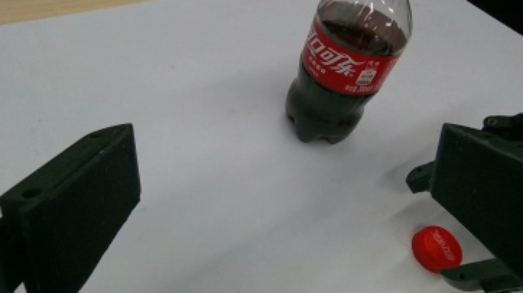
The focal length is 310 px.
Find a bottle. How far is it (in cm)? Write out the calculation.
Pixel: (359, 35)
Endpoints: (310, 32), (394, 61)
Apparent size = √((394 − 310)² + (61 − 32)²) = 89 px
True size ≈ 5.7 cm
Depth = focal length × true size ÷ apparent size = 310 × 5.7 ÷ 89 = 19.9 cm
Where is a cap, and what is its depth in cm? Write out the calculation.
Pixel: (435, 246)
Endpoints: (414, 255), (457, 241)
Apparent size = √((457 − 414)² + (255 − 241)²) = 45 px
True size ≈ 3.0 cm
Depth = focal length × true size ÷ apparent size = 310 × 3.0 ÷ 45 = 20.7 cm
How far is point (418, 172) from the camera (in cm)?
21.9
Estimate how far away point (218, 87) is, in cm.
27.8
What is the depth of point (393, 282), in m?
0.20
